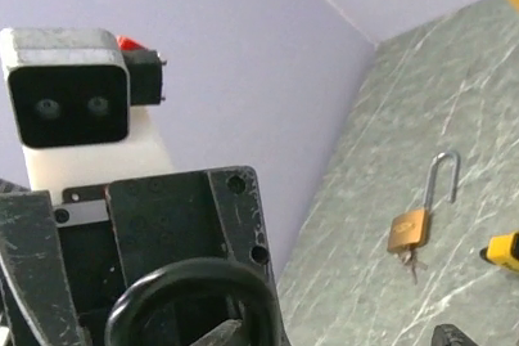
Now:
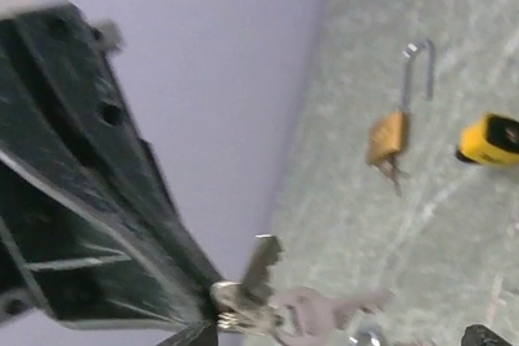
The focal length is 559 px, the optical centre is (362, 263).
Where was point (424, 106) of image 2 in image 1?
[447, 208]
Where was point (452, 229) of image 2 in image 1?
[467, 321]
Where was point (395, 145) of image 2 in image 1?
[416, 239]
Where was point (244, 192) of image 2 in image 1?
hidden
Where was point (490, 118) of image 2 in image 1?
[515, 235]
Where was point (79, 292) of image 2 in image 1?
moved
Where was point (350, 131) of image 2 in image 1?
[369, 218]
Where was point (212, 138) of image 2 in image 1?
hidden
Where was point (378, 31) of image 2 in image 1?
[405, 134]
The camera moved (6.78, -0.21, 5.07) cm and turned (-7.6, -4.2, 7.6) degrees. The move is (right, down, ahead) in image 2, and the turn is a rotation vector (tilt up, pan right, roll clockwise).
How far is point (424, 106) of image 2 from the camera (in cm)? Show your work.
Match in image 1: (447, 208)
Lens distortion: small
With the camera's turn undone = (447, 208) rotated by (7.6, 4.2, -7.6) degrees = (479, 116)
Disparity in x = 479 − 424 = 55 px
Pixels from centre = 479 − 362 = 117 px
Depth = (focal length × move right − pixels from centre × move ahead) / disparity = (559 × 6.78 − 117 × 5.07) / 55 = (3790.02 − 593.19) / 55 = 3196.83 / 55 = 58.1 cm
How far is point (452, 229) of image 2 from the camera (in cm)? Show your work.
Match in image 1: (467, 321)
Lens distortion: small
With the camera's turn undone = (467, 321) rotated by (7.6, 4.2, -7.6) degrees = (512, 230)
Disparity in x = 512 − 452 = 60 px
Pixels from centre = 512 − 362 = 150 px
Depth = (focal length × move right − pixels from centre × move ahead) / disparity = (559 × 6.78 − 150 × 5.07) / 60 = (3790.02 − 760.5) / 60 = 3029.52 / 60 = 50.5 cm
